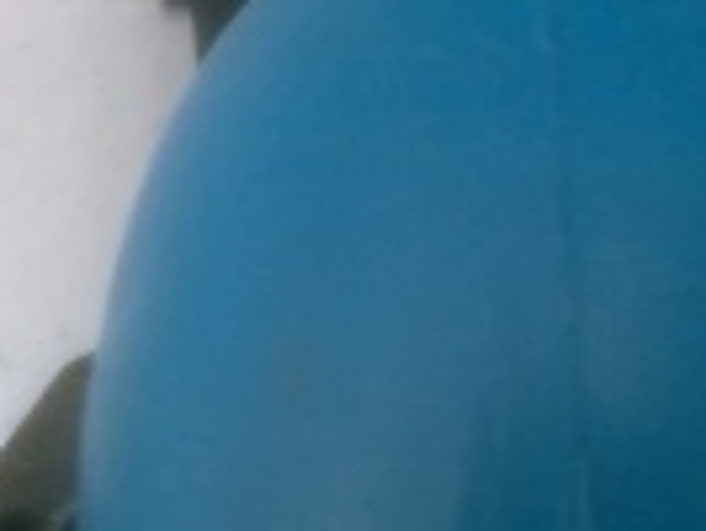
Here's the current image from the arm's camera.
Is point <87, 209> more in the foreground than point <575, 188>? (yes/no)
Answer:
no
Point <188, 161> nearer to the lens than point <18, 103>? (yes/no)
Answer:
yes
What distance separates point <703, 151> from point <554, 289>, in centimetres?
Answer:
Best guess: 1.3 centimetres.
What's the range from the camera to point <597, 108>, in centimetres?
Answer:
7.0 centimetres.
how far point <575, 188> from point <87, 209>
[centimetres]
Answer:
Around 23.5 centimetres.
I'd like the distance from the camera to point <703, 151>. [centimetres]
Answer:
Close to 6.9 centimetres.
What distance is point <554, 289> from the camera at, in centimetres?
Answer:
Its depth is about 6.6 centimetres.
